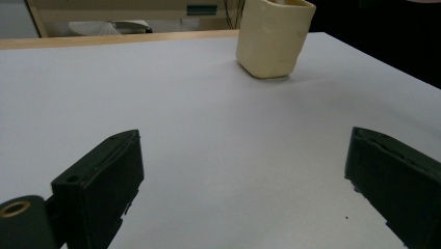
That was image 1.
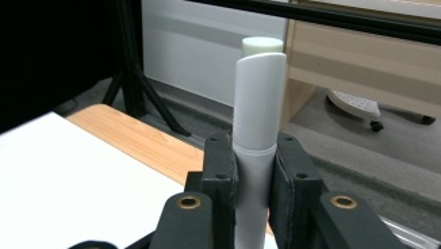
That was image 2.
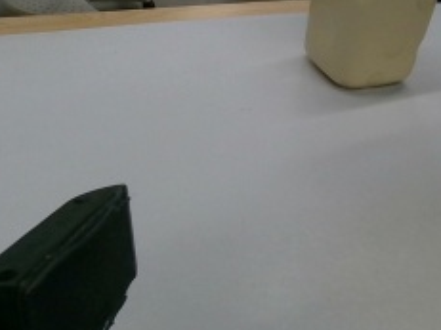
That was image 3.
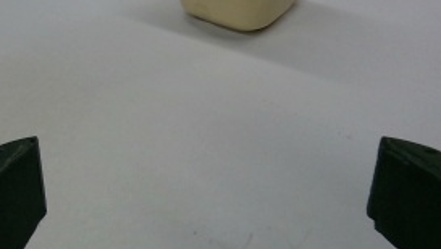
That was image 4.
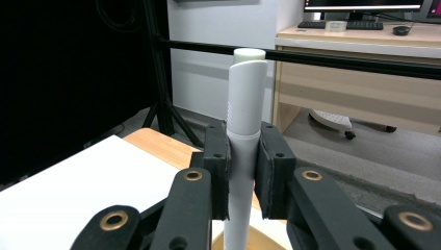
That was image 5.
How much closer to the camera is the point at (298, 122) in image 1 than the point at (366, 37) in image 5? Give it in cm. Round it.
78 centimeters

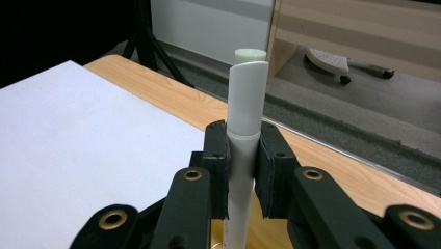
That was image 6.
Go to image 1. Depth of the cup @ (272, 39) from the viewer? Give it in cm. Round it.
About 31 centimeters

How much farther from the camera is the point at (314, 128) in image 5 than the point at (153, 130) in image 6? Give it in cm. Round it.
145 centimeters

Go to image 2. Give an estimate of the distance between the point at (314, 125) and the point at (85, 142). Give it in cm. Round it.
About 142 centimeters

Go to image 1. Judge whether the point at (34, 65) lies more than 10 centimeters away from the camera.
Yes

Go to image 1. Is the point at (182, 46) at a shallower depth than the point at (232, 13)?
Yes

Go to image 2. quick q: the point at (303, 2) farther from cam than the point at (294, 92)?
No

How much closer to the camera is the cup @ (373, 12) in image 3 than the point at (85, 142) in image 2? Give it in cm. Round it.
19 centimeters

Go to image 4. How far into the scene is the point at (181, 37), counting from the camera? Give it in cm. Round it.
About 27 centimeters

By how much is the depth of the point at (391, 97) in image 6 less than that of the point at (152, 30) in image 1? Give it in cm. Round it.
58 centimeters

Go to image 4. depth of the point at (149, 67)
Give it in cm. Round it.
About 24 centimeters

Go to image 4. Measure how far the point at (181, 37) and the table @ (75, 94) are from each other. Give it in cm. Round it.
About 9 centimeters

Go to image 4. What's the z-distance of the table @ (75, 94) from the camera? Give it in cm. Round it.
About 22 centimeters

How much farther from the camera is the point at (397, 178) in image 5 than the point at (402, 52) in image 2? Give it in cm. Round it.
19 centimeters

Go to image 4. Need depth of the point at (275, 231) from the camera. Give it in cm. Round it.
About 16 centimeters

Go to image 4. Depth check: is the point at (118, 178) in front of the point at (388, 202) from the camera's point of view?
No

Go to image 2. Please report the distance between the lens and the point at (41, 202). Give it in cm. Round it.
About 38 centimeters

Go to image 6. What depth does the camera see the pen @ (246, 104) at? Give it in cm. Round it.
About 8 centimeters

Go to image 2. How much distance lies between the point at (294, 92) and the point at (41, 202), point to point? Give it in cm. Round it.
About 138 centimeters

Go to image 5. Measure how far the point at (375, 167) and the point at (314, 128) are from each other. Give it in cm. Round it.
About 51 centimeters

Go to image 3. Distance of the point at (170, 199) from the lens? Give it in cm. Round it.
About 24 centimeters

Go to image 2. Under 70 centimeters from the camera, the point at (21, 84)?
No

